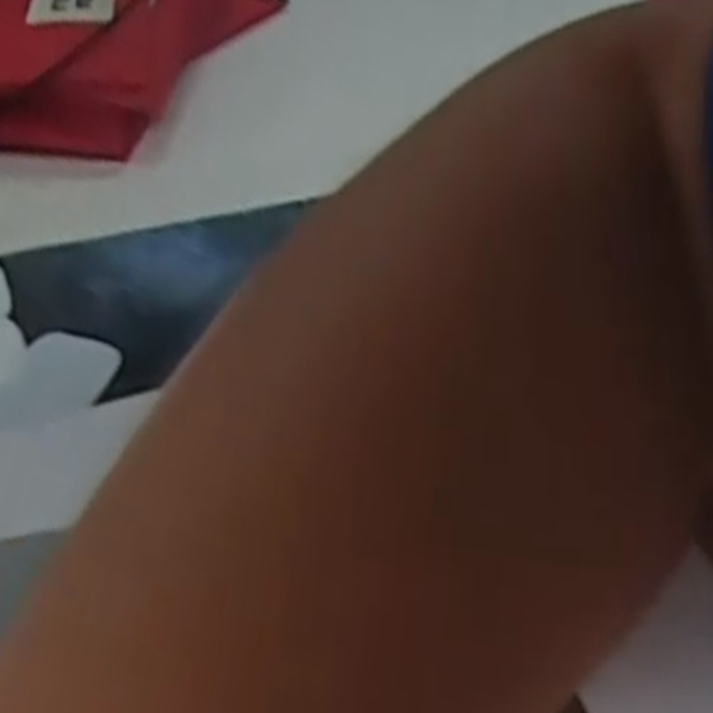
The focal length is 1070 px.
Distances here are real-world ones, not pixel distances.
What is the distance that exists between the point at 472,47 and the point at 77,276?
0.381 meters

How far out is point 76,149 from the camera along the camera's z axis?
403mm

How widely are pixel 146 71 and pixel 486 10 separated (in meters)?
0.240

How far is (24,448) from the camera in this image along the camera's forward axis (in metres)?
0.273

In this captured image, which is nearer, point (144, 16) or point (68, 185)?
point (68, 185)

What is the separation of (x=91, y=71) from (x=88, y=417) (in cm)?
18.7

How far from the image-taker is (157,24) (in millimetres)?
448

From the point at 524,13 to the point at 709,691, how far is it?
0.444 metres

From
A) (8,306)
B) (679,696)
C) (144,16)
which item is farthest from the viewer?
(144,16)

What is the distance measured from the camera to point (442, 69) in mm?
657

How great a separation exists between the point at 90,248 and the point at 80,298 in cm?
2.6

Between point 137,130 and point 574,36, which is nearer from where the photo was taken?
point 574,36

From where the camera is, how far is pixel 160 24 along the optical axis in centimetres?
44.9

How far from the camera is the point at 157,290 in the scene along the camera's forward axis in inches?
12.33

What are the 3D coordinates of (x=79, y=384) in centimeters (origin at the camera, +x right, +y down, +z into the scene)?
(-7.4, 0.8, 28.8)

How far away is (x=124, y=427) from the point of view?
0.278 m

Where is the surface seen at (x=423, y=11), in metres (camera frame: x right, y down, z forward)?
(0.037, -0.188, 0.588)

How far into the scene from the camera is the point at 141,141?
0.412 meters

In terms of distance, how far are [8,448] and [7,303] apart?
0.056m

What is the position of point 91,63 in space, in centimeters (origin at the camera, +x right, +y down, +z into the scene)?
(-10.2, -11.3, 41.7)

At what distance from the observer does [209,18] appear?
477 mm

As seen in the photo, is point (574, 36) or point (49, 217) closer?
point (574, 36)

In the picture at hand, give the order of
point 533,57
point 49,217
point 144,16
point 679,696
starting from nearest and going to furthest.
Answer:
point 679,696
point 533,57
point 49,217
point 144,16
